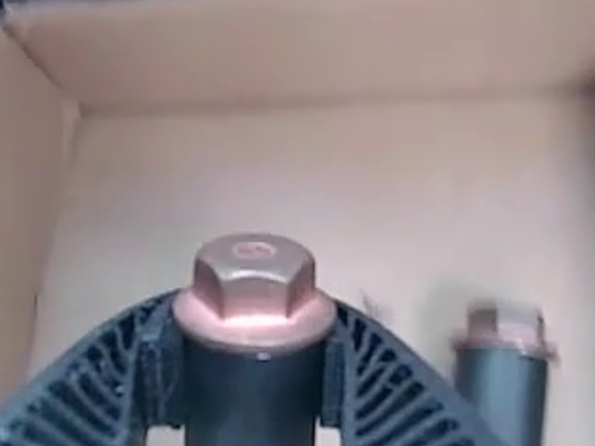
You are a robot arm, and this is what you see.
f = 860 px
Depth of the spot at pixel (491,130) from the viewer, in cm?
20.5cm.
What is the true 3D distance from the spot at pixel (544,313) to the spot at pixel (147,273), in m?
0.091m.
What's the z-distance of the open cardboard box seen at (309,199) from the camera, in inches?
8.2in.
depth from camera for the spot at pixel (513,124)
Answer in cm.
20.5cm.
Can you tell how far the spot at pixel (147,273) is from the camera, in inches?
8.2in.
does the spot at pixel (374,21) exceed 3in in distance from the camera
Yes.
